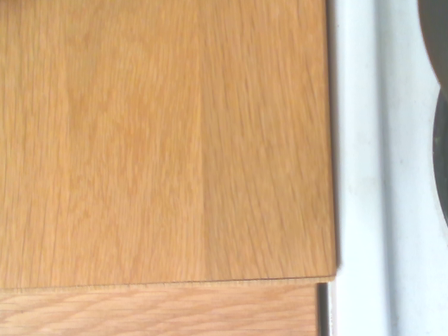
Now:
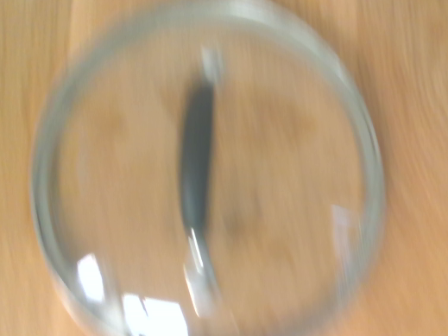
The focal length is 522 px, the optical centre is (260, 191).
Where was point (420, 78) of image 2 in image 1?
out of view
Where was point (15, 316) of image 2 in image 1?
out of view
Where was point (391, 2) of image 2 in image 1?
out of view
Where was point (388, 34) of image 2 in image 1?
out of view
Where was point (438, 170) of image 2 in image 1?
out of view
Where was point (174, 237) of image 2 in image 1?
out of view
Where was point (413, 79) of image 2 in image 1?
out of view
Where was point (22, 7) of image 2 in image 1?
out of view
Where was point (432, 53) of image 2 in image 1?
out of view
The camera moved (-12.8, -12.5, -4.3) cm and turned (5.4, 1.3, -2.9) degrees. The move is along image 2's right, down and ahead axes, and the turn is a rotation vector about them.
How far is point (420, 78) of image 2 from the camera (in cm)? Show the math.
In image 1: out of view, so can't triangulate
Depth by eye ≈ 28.2 cm
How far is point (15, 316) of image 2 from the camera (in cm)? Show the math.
In image 1: out of view, so can't triangulate
Depth by eye ≈ 26.1 cm
